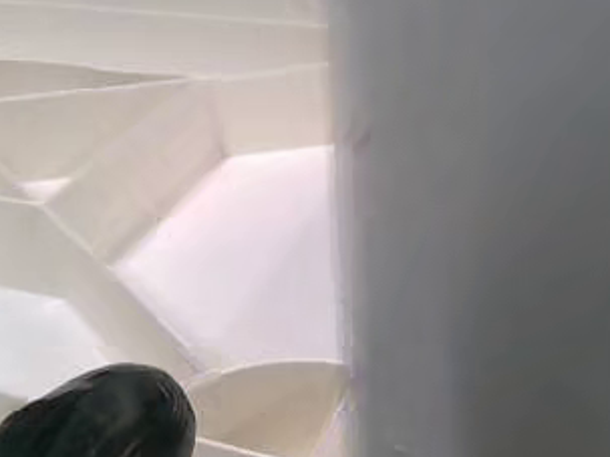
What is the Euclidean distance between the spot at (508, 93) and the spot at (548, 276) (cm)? Around 1.4 cm
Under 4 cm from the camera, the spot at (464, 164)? No
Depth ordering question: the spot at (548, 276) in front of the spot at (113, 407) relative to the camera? Yes
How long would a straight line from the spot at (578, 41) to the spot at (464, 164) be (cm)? Around 1.2 cm
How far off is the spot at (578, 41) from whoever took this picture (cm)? Around 5.5 cm
